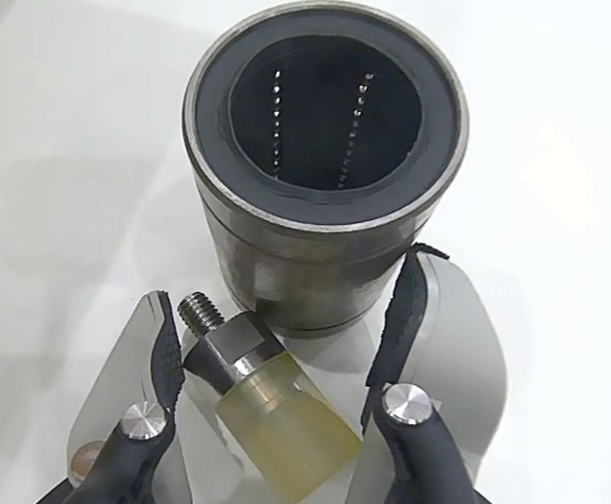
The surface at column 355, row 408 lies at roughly 13.8 centimeters from the camera.
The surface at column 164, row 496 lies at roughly 7.7 centimeters from the camera.
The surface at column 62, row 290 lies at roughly 14.4 centimeters from the camera.
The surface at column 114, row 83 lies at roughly 17.2 centimeters from the camera.
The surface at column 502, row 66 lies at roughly 18.1 centimeters from the camera.
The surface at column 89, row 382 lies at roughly 13.5 centimeters from the camera.
